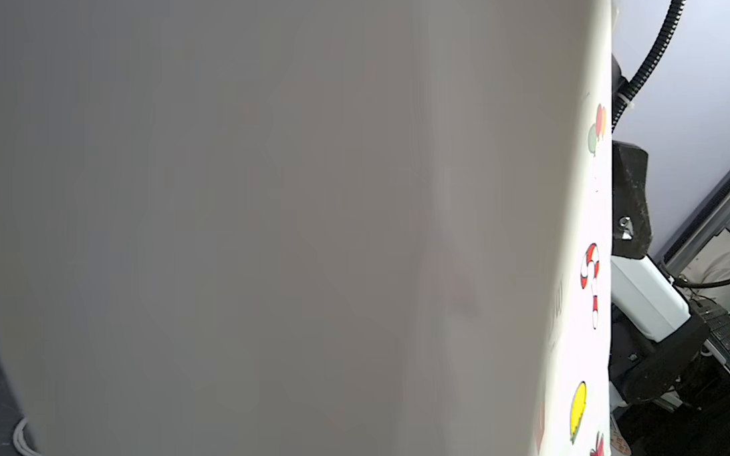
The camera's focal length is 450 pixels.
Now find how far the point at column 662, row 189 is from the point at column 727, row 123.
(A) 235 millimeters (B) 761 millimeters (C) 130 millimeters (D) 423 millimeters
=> C
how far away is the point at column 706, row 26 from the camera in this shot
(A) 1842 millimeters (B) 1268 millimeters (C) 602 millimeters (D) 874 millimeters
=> C
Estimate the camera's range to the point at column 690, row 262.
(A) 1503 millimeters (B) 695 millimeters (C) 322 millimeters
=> B
